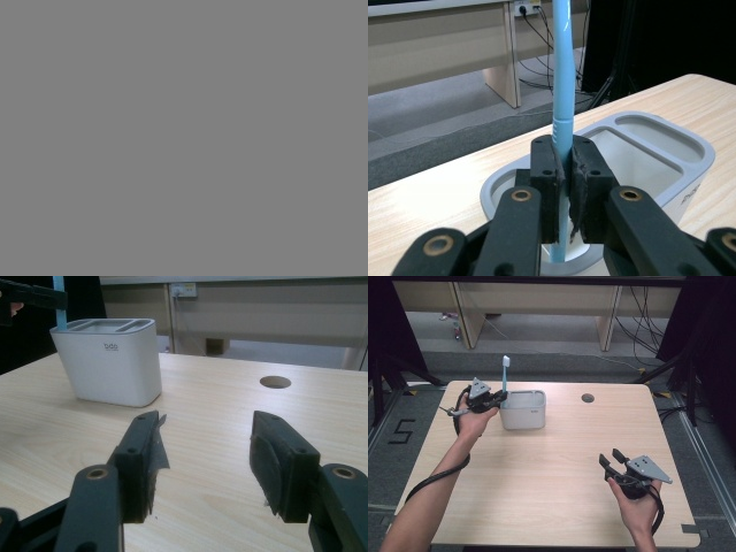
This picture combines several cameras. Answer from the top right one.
Looking at this photo, is the point at (420, 153) or the point at (373, 261) farther from where the picture was taken?

The point at (420, 153)

Looking at this photo, is the point at (378, 98) or the point at (726, 185) farther from where the picture was taken?

The point at (378, 98)

Looking at this photo, is the point at (620, 87) or the point at (565, 23) farther from where the picture was taken?

The point at (620, 87)

I want to know how far the point at (597, 239) is from the camera.

0.084 metres

If you stretched a string from the point at (420, 153) straight to the point at (565, 23), how long would it be?

1.580 metres

Straight-line distance, the point at (597, 239) to the point at (378, 98)?

2.469 metres

